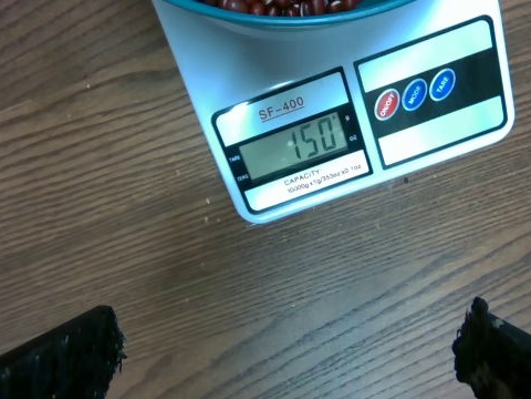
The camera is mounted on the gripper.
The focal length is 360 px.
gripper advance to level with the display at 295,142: 10.5 centimeters
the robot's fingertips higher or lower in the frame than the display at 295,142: lower
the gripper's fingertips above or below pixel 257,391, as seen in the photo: above
